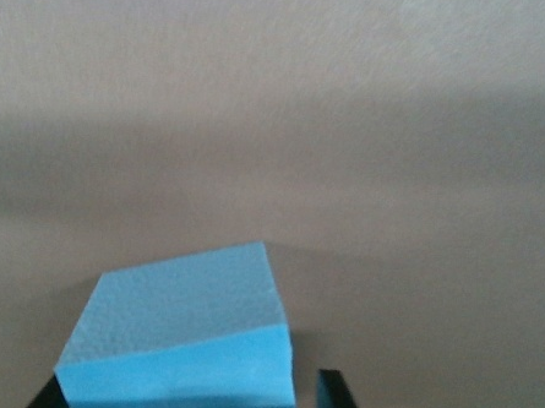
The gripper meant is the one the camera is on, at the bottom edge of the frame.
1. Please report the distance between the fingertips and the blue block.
5.6 centimeters
